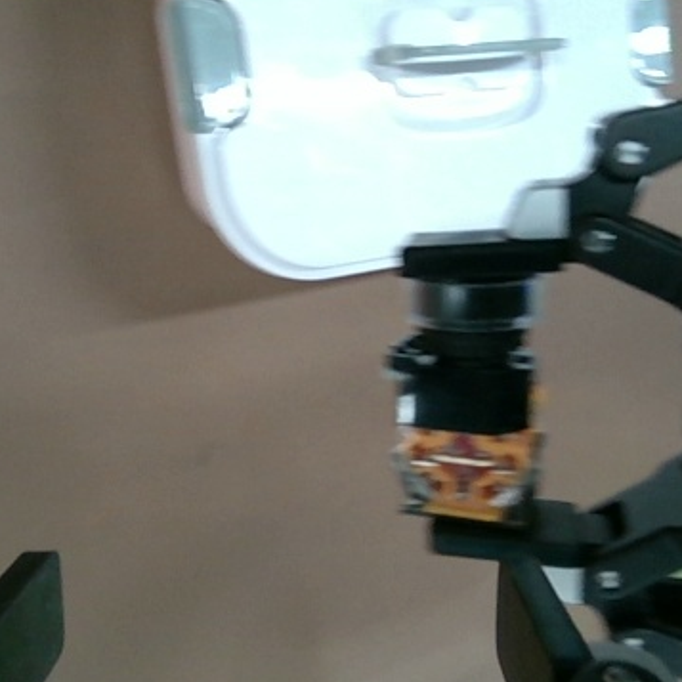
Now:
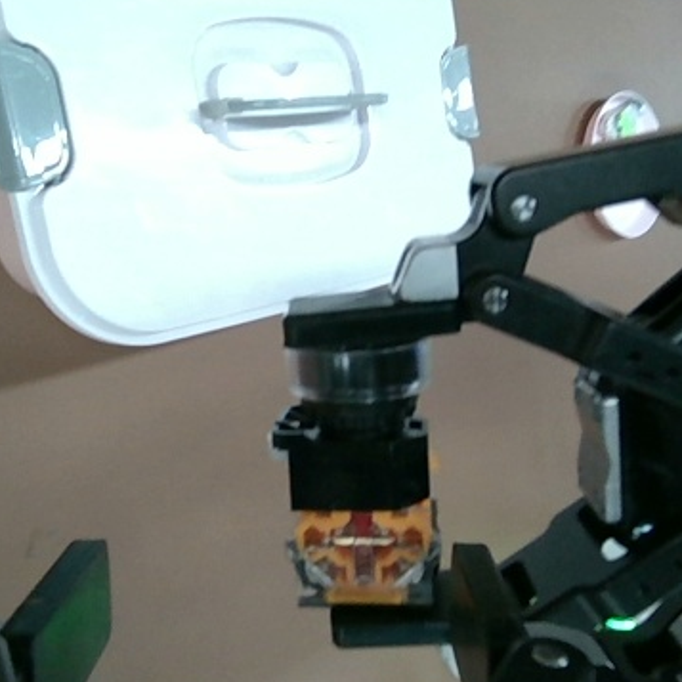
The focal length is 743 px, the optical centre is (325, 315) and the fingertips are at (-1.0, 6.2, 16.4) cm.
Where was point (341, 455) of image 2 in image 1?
[447, 380]
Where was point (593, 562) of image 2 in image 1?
out of view
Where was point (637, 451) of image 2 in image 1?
out of view
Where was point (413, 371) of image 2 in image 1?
[520, 306]
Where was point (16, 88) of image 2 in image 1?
[201, 38]
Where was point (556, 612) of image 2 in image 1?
[644, 548]
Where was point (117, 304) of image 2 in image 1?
[288, 241]
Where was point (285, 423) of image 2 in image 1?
[402, 348]
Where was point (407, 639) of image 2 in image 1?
[498, 552]
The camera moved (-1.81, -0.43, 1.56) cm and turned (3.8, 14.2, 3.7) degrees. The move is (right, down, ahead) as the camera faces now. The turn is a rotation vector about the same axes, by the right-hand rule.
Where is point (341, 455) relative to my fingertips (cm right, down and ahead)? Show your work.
In image 1: (447, 380)
Lens distortion: small
With the camera's turn undone = (447, 380) rotated by (-3.8, -14.2, -3.7) degrees = (267, 427)
Shift in x = 267 - 341 = -74 px
Pixels from centre = 267 - 325 = -58 px
Depth = (focal length * move right - pixels from centre * move ahead) / shift = (743 * (-1.81) - (-58) * 1.56) / (-74) = (-1344.83 - (-90.48)) / (-74) = -1254.35 / (-74) = 17.0 cm
Right of the camera = (x - centre x) * depth / focal length = (341 - 325) * 17.0 / 743 = 0.4 cm
Down from the camera = (y - centre y) * depth / focal length = (455 - 315) * 17.0 / 743 = 3.2 cm
From the fingertips = (right, down, depth) - fingertips = (0.4, 3.2, 17.0) - (-1.0, 6.2, 16.4) = (1.4, -3.0, 0.6) cm
Between the fingers? no
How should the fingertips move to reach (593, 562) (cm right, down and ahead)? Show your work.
In image 1: out of view, so can't triangulate
Depth by eye ~ 17.0 cm
Right of the camera = (x - centre x) * depth / focal length = (593 - 325) * 17.0 / 743 = 6.1 cm
Down from the camera = (y - centre y) * depth / focal length = (562 - 315) * 17.0 / 743 = 5.7 cm
From the fingertips = (right, down, depth) - fingertips = (6.1, 5.7, 17.0) - (-1.0, 6.2, 16.4) = (7.1, -0.5, 0.6) cm
Between the fingers? no
